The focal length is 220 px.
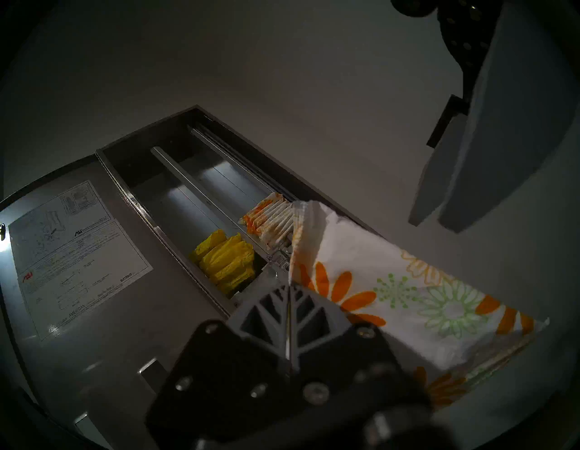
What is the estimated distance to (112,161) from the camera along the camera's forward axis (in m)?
0.461

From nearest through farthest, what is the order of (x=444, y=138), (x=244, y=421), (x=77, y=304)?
(x=244, y=421) → (x=444, y=138) → (x=77, y=304)

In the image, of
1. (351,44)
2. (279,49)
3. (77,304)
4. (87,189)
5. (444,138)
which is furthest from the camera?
(279,49)

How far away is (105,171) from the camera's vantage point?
425mm

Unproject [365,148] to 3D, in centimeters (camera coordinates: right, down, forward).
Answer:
(22.6, -22.8, 63.3)

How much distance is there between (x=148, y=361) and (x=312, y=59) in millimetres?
762

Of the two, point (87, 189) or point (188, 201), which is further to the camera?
point (188, 201)

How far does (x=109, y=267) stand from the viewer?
0.309 metres

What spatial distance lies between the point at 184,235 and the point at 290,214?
0.242m

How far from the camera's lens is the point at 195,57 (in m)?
0.795

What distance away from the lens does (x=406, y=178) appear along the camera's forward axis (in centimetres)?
61.1

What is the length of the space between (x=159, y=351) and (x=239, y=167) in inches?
15.40

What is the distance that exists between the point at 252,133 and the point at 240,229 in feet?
1.158

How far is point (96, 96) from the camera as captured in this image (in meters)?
0.617

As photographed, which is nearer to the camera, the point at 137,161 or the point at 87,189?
the point at 87,189

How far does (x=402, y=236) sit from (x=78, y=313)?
0.620m

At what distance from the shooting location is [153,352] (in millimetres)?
259

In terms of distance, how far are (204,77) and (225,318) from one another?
895mm

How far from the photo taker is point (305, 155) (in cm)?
60.8

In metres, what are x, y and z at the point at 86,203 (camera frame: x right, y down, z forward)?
(-0.392, -0.044, 0.364)

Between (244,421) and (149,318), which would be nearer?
(244,421)

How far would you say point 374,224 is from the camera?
1.659 feet

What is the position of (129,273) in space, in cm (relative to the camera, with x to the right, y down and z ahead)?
(-24.9, 7.4, 31.4)
